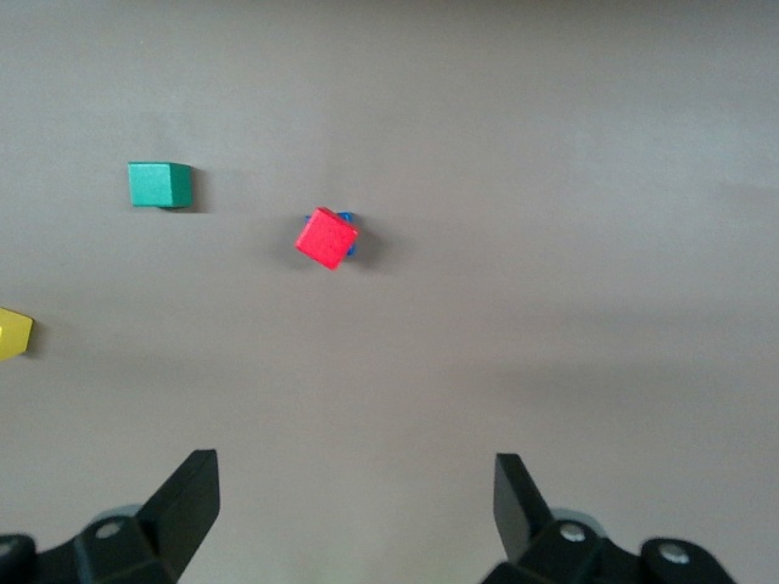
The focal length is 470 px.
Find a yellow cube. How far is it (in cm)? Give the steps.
Location: (15, 325)
Opposite edges: (16, 313), (16, 355)
Apparent size = 355 - 313 = 42 px
True size: about 5.4 cm
Depth = focal length * true size / apparent size = 470 * 5.4 / 42 = 60.4 cm
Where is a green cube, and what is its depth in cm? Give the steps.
Location: (158, 183)
Opposite edges: (160, 162), (160, 207)
Apparent size = 207 - 162 = 45 px
True size: about 5.0 cm
Depth = focal length * true size / apparent size = 470 * 5.0 / 45 = 52.2 cm
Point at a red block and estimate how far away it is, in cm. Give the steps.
Location: (329, 236)
Opposite edges: (313, 258), (340, 217)
Apparent size = sqrt((340 - 313)^2 + (258 - 217)^2) = 49 px
True size: about 5.1 cm
Depth = focal length * true size / apparent size = 470 * 5.1 / 49 = 48.9 cm
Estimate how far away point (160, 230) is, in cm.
58.8
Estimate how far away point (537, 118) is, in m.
0.554
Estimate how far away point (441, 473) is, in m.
0.643
